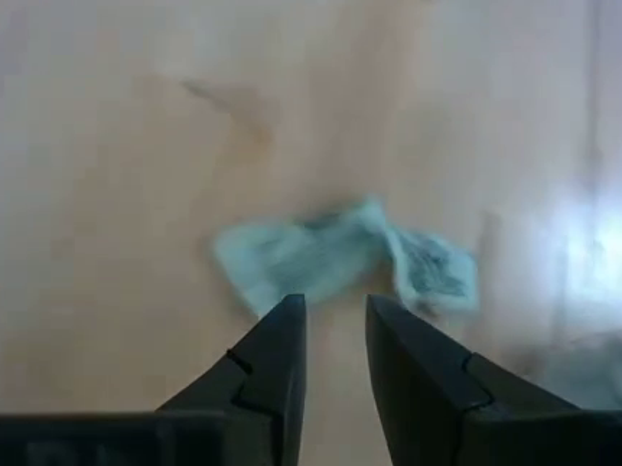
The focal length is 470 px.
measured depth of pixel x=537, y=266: 19.2 cm.
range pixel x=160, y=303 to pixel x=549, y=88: 20.2 cm.
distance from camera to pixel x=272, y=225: 14.6 cm.
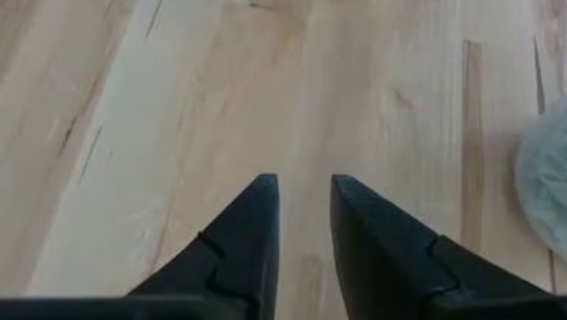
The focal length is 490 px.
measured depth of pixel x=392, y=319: 7.3 cm.
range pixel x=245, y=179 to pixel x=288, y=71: 6.1 cm.
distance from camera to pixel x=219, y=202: 21.6 cm.
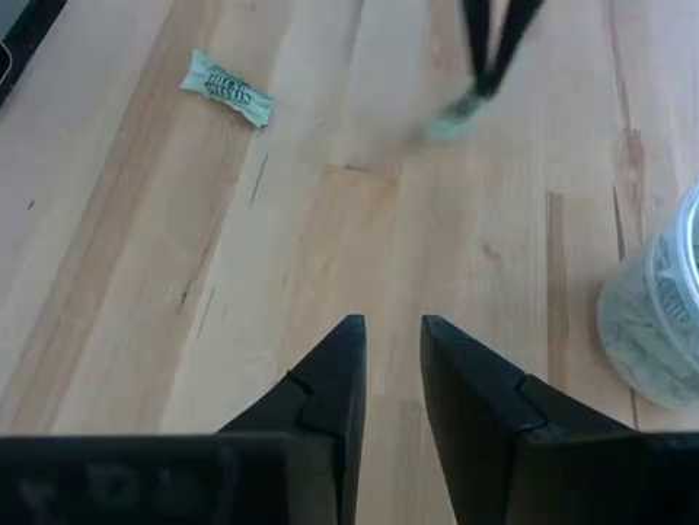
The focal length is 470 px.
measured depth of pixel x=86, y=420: 20.7 cm.
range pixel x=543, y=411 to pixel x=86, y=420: 20.6 cm.
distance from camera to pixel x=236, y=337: 22.7 cm.
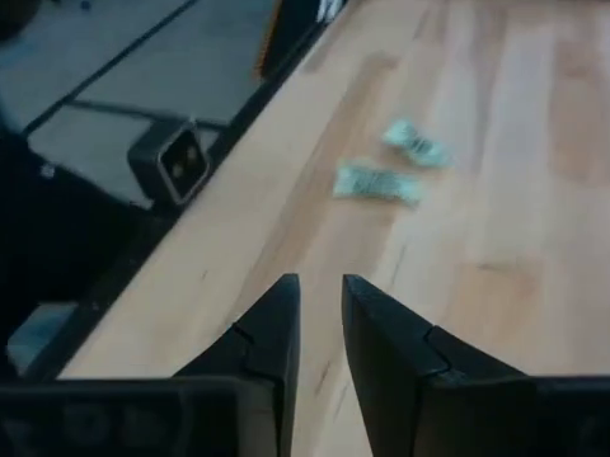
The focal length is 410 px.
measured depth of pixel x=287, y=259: 25.8 cm.
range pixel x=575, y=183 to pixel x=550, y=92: 11.6 cm.
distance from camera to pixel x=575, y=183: 28.3 cm.
